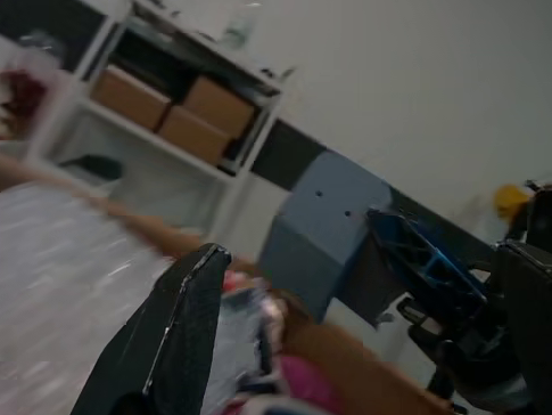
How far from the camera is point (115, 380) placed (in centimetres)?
7.0

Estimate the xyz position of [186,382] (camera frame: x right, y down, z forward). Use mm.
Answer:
(-15, 30, 83)

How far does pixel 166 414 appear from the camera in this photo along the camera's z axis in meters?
0.074

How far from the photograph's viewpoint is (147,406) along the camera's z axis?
70 millimetres

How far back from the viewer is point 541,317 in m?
0.084

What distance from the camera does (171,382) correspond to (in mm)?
76

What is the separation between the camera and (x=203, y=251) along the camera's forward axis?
0.338ft

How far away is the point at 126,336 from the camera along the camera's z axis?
0.077 m

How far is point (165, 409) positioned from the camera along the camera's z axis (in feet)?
0.240

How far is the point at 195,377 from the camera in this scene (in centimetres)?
8.7
